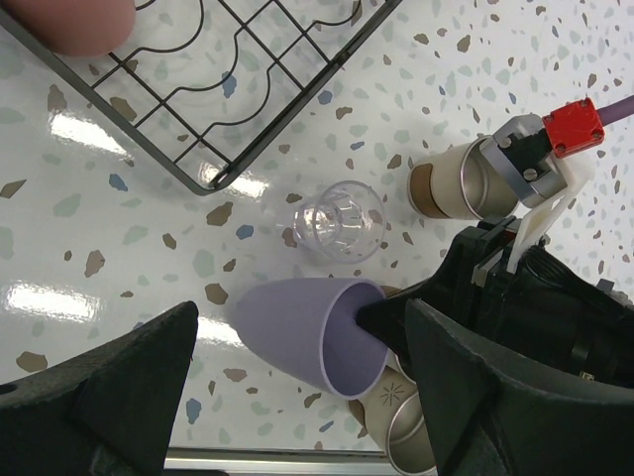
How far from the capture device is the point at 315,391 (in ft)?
1.209

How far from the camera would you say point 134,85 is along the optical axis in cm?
29.2

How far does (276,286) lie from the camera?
291 millimetres

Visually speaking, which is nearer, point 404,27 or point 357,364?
point 357,364

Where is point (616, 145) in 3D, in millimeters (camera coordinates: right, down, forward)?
(423, -138, 550)

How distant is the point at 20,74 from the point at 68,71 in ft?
0.231

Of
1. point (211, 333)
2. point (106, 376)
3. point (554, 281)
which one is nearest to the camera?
point (106, 376)

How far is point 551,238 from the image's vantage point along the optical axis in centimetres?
49.8

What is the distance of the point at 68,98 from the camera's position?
10.83 inches

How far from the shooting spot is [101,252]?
0.289 meters

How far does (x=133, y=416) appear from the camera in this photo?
9.6 cm

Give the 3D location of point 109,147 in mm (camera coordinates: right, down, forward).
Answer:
(-161, -70, 287)

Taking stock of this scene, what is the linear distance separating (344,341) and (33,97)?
11.06 inches

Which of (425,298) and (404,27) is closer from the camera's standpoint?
(425,298)

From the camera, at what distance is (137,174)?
0.971 feet

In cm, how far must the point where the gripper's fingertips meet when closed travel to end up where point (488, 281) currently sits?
9.2

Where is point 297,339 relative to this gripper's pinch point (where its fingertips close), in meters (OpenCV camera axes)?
(-0.008, 0.036, 0.090)

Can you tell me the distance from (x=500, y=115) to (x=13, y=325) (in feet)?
1.671

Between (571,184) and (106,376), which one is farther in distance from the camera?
(571,184)

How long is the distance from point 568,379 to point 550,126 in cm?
12.6

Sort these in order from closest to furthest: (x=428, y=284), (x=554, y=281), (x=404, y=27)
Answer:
(x=554, y=281), (x=428, y=284), (x=404, y=27)

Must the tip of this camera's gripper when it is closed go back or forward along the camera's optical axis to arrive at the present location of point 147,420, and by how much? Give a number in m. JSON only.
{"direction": "back", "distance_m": 0.045}

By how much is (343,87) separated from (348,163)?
7.1 cm

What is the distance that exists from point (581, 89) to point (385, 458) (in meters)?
0.527

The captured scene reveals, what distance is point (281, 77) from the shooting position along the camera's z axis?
13.37 inches

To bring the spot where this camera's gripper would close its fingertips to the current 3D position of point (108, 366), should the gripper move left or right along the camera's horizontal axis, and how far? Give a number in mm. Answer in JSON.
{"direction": "left", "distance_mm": 41}

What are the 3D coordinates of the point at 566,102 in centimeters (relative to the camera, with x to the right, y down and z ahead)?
(31.8, -18.1, 50.0)
